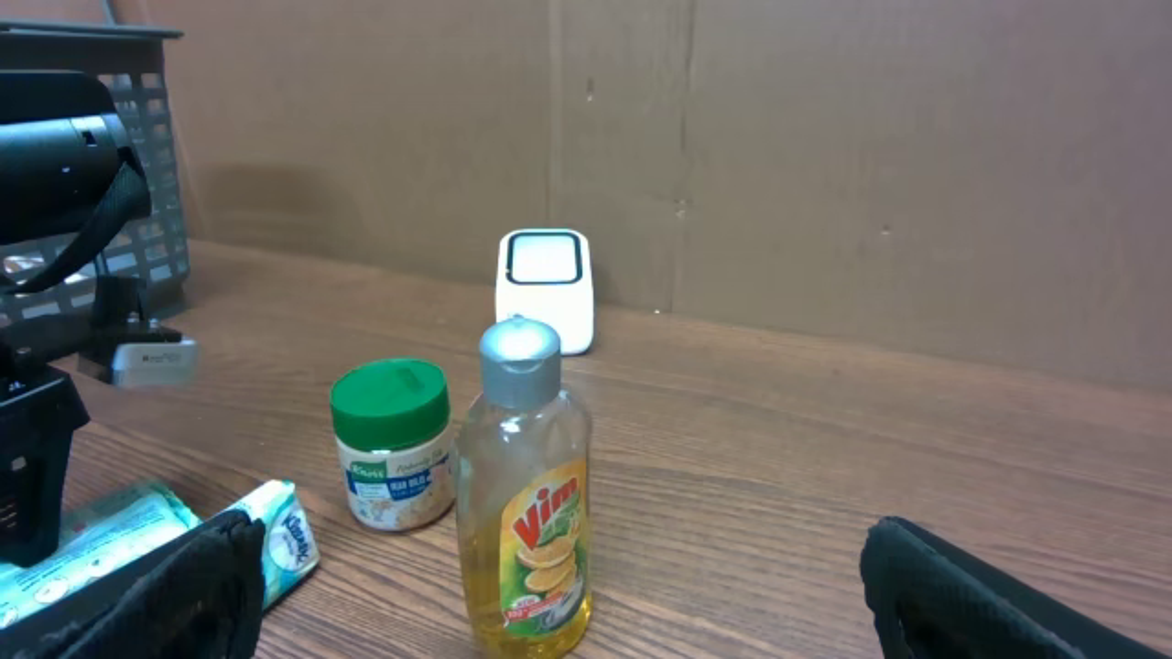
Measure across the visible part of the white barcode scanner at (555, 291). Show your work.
Physical span ≈ 8.8 cm
Edge pixels: (497, 291), (592, 291)
Span in the image = 592 - 497 = 95 px
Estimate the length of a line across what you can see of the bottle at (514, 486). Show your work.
Physical span ≈ 5.5 cm
Edge pixels: (456, 486), (588, 486)
Span in the image = 588 - 456 = 132 px
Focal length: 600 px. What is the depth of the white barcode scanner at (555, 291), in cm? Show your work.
Distance from the camera = focal length · physical span / span in the image = 600 · 8.8 / 95 = 55.6 cm
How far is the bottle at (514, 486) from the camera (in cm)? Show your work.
Distance from the camera = focal length · physical span / span in the image = 600 · 5.5 / 132 = 25.0 cm
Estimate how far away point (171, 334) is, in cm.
32.0
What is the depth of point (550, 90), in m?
0.619
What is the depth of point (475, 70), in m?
0.646
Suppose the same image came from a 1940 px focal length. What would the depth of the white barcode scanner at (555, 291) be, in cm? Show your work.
Distance from the camera = focal length · physical span / span in the image = 1940 · 8.8 / 95 = 179.7 cm
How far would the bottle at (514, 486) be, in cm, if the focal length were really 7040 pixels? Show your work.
Distance from the camera = focal length · physical span / span in the image = 7040 · 5.5 / 132 = 293.3 cm
